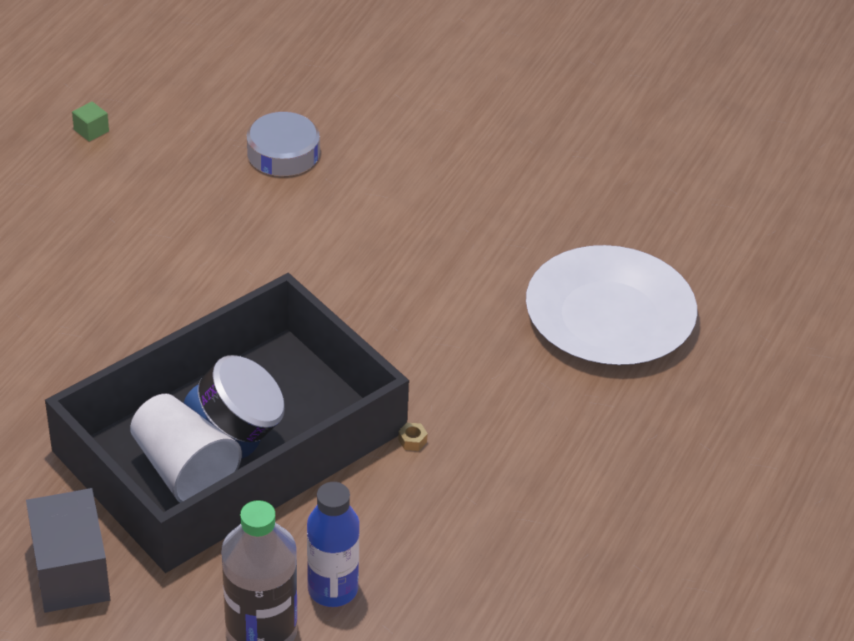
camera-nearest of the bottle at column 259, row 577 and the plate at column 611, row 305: the bottle
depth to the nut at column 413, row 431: 207 cm
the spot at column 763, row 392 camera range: 214 cm
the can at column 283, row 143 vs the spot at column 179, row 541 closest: the spot at column 179, row 541
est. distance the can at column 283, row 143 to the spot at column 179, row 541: 60 cm
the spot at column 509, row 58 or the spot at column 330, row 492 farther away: the spot at column 509, row 58
